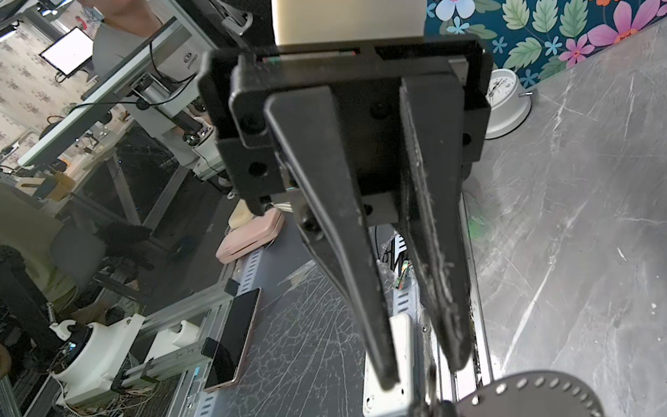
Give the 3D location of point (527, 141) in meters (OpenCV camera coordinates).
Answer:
(0.307, -0.101, 0.520)

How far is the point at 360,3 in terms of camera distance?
111 millimetres

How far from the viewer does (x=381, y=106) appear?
0.396 ft

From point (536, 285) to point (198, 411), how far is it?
57.5 centimetres

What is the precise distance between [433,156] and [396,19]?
0.046 m

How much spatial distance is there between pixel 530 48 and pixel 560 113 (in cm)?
17.7

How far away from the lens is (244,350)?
0.668m

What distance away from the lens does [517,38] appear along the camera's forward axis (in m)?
0.610

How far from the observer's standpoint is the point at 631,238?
1.098ft

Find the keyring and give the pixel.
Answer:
(548, 398)

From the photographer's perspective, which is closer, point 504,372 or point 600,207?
point 504,372

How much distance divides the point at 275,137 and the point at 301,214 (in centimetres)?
4.0

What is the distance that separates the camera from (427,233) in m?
0.096

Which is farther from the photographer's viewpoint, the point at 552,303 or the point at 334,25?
the point at 552,303

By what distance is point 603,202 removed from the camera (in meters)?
0.378

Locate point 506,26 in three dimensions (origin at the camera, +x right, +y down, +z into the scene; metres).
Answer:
(0.312, -0.311, 0.602)

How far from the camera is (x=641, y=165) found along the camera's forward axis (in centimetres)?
36.9

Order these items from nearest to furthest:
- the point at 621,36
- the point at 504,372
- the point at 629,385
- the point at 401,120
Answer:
1. the point at 401,120
2. the point at 629,385
3. the point at 504,372
4. the point at 621,36
